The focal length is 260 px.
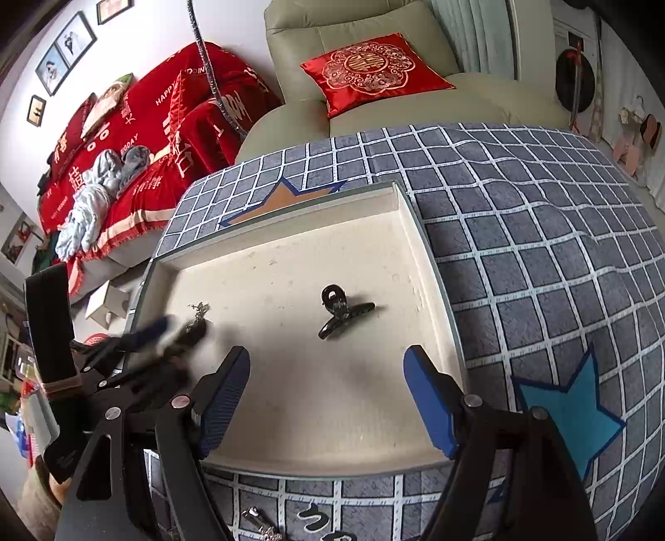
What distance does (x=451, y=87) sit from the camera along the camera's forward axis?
0.535m

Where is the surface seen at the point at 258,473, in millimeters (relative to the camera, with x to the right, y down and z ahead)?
(-39, 109, 115)

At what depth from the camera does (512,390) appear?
0.125 m

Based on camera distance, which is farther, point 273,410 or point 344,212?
point 344,212

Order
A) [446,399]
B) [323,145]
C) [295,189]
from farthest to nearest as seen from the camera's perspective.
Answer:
[323,145], [295,189], [446,399]

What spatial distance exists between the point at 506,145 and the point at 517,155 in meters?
0.026

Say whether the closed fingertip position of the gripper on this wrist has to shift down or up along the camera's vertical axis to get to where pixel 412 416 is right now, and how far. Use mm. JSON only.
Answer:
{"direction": "down", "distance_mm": 47}

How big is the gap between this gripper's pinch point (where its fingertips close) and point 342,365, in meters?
0.047

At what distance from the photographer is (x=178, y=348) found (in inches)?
6.52

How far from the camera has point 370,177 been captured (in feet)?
0.883

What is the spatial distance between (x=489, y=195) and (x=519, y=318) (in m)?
0.131

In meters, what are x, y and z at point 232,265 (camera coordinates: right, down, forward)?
(-0.097, -0.019, 0.255)

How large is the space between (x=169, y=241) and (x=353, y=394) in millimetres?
334

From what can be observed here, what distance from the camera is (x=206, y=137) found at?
0.663m

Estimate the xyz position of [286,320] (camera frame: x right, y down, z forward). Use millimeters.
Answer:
(-31, 29, 202)

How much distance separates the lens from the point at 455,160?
9.69 inches

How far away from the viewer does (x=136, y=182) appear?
936 mm

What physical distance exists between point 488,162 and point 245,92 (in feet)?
3.781

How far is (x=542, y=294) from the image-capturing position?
14.7cm

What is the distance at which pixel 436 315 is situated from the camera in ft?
0.518

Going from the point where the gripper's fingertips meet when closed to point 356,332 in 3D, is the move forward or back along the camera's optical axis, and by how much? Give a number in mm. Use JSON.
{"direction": "forward", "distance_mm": 51}

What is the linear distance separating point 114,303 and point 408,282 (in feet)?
5.461

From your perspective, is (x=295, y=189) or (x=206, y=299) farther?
(x=295, y=189)

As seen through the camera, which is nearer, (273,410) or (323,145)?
(273,410)

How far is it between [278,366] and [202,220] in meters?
0.262

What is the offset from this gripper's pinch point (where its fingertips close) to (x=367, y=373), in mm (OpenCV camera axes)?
(27, 23, 34)

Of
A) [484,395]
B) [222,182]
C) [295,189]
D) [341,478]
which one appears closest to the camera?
[341,478]
